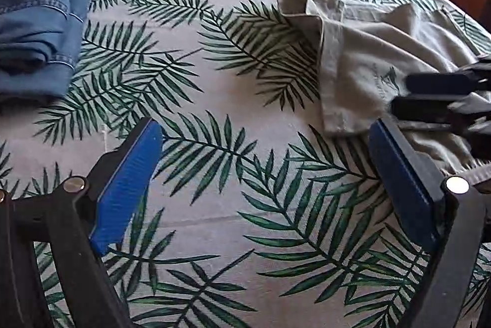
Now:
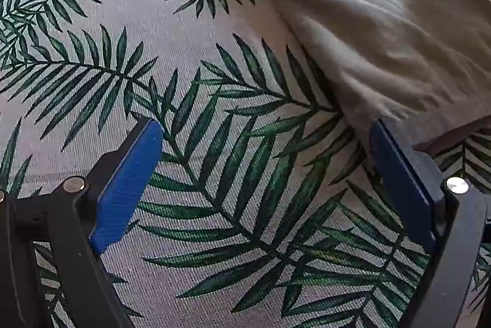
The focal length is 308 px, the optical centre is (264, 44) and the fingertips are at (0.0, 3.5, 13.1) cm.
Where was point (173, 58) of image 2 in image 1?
[268, 141]
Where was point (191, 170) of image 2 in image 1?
[288, 217]
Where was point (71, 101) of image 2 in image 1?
[193, 169]
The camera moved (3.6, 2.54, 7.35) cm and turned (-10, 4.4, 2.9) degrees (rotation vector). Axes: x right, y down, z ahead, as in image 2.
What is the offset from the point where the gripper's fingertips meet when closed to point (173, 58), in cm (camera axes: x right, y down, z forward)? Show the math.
Match in image 1: (268, 141)
Lens distortion: small
With the camera's turn undone = (268, 141) rotated by (10, -4.4, -2.9) degrees = (248, 85)
Shift in x = 248 - 173 = 75 px
Pixels from centre = 248 - 264 = -16 px
Depth = (focal length * move right - pixels from centre * move ahead) / shift = (308 * 3.6 - (-16) * 7.35) / 75 = (1108.8 - (-117.6)) / 75 = 1226.4 / 75 = 16.4 cm
Right of the camera: about -5.0 cm
Down from the camera: about 0.8 cm
Offset = (right, down, depth) - fingertips = (-5.0, 0.8, 16.4) - (0.0, 3.5, 13.1) = (-5.0, -2.7, 3.3) cm
Between the fingers? no
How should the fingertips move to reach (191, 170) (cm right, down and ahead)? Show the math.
Match in image 1: (288, 217)
Lens distortion: too large to triangulate
Depth by eye: about 11.6 cm
Right of the camera: about -3.0 cm
Down from the camera: about 5.1 cm
Offset = (right, down, depth) - fingertips = (-3.0, 5.1, 11.6) - (0.0, 3.5, 13.1) = (-3.0, 1.6, -1.5) cm
Between the fingers? maybe
